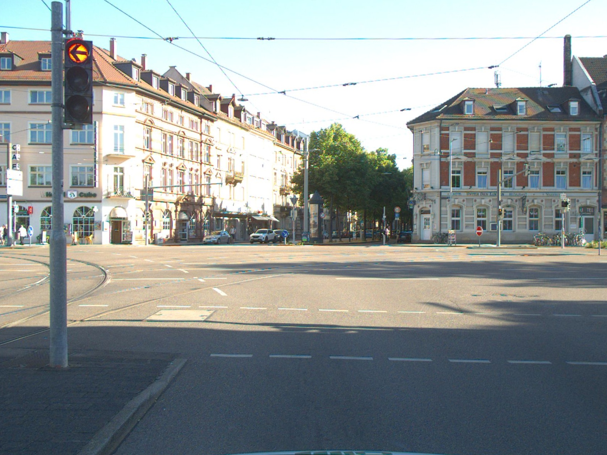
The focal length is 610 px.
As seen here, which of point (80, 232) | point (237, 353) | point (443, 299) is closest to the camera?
point (237, 353)

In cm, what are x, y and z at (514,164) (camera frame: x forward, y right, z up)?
(5772, 1997, 567)

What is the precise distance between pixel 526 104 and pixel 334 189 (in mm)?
21693

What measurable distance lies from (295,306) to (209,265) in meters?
10.6

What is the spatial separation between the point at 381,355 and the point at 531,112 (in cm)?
5674

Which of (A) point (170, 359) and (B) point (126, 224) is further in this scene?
(B) point (126, 224)

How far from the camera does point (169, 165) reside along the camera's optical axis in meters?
66.3

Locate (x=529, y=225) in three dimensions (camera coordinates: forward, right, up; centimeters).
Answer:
(6192, 2300, 20)

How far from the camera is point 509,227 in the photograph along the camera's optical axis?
58.3 m

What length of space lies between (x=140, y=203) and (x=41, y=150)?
995 centimetres

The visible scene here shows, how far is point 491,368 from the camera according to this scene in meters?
6.68

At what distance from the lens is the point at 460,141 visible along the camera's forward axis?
57.8m

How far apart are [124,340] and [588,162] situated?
191 ft

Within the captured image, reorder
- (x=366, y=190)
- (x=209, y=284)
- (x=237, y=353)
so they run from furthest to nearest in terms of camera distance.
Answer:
(x=366, y=190) → (x=209, y=284) → (x=237, y=353)

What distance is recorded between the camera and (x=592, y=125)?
5781 centimetres

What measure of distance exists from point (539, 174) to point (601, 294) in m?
47.5

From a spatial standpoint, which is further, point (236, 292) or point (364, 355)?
point (236, 292)

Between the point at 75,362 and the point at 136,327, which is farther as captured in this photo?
the point at 136,327

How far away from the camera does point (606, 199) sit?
57807mm

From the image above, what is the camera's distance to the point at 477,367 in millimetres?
6724

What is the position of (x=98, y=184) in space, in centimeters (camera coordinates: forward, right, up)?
(5722, -1909, 379)

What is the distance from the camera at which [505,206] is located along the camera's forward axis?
58042mm

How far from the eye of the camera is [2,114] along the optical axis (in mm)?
57244
